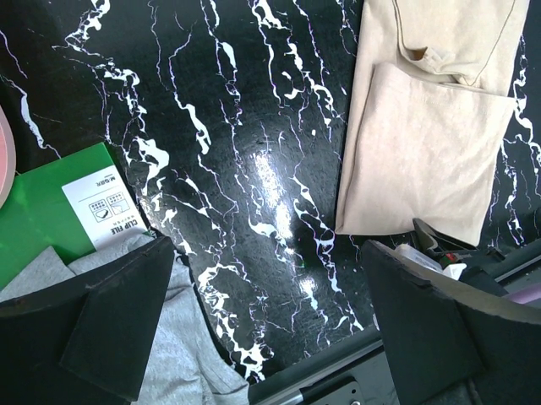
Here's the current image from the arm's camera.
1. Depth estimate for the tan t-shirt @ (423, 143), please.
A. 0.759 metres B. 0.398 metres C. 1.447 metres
B. 0.398 metres
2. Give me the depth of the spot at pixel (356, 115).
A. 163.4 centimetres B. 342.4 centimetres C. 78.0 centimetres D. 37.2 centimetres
D. 37.2 centimetres
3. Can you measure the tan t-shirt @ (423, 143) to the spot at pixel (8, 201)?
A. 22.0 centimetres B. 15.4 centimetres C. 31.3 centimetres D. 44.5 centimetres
D. 44.5 centimetres
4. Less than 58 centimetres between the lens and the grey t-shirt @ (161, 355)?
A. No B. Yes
B. Yes
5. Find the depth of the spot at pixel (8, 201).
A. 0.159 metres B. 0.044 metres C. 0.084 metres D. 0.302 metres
D. 0.302 metres
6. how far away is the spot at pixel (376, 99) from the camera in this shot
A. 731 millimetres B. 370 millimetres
B. 370 millimetres
